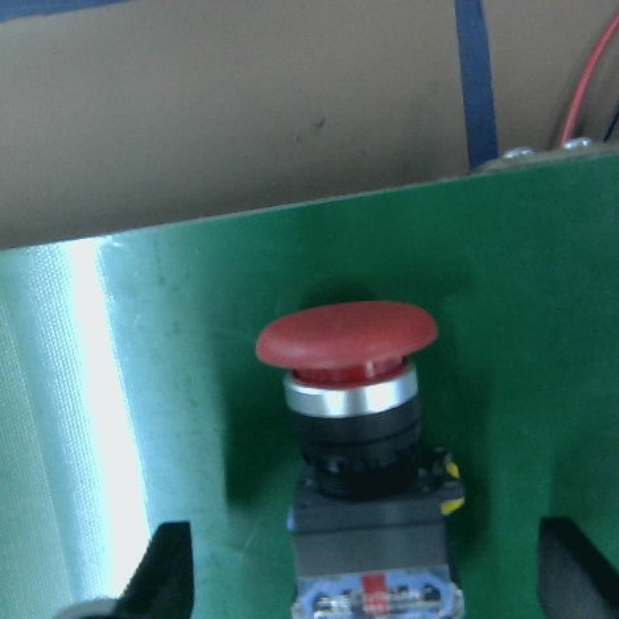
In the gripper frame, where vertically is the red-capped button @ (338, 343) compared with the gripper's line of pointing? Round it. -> up 2 inches
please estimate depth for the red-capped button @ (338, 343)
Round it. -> 5 inches
